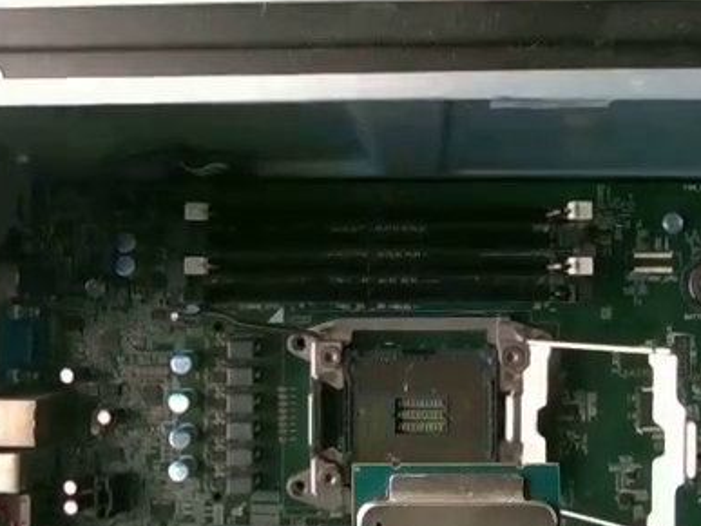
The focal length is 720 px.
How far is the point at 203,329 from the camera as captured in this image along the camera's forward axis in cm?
28.8

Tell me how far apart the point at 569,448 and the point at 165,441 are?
158mm

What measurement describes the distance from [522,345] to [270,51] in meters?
0.168

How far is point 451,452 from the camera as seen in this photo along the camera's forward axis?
0.271 meters

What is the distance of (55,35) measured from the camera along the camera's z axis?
0.463 ft

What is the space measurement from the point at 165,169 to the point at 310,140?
0.069 metres

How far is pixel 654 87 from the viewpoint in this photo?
12.8 cm

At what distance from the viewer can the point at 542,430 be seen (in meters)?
0.271

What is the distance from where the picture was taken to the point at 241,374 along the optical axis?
0.279m

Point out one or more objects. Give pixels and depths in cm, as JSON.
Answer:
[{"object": "cpu cover", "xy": [620, 434], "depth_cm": 26.8}]

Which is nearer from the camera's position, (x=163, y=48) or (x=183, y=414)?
(x=163, y=48)

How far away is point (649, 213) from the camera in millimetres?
272

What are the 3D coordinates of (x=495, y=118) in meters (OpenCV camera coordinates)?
(0.039, -0.039, 0.192)

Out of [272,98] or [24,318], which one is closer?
[272,98]

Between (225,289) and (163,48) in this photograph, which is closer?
(163,48)

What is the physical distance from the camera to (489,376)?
0.890 ft

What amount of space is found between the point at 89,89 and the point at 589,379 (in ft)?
0.683

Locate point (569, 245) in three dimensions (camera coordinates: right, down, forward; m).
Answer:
(0.082, -0.006, 0.263)
